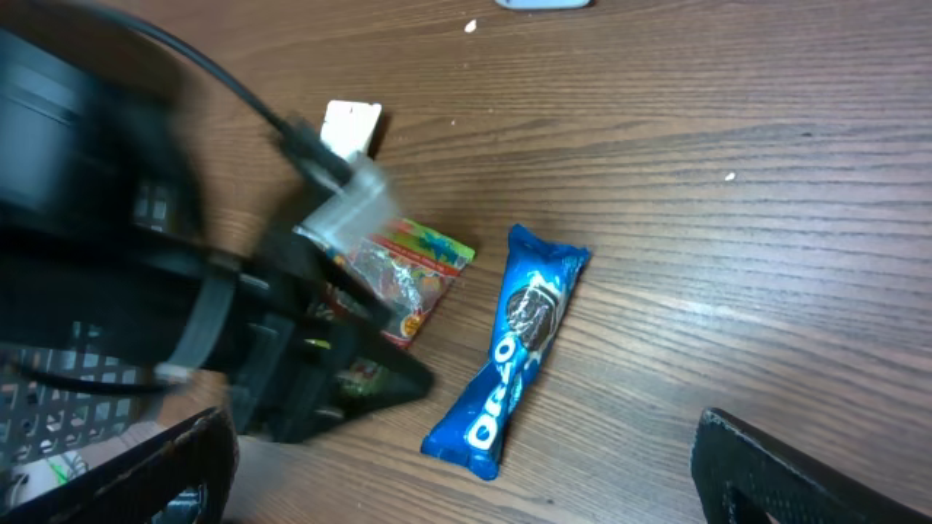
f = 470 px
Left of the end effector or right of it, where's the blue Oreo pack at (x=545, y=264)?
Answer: right
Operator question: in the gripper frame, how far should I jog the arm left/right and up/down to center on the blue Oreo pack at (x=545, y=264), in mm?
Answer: right: 57; down: 68
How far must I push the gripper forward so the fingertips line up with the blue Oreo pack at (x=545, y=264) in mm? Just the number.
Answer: 227
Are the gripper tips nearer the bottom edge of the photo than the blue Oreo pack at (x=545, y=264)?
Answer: yes
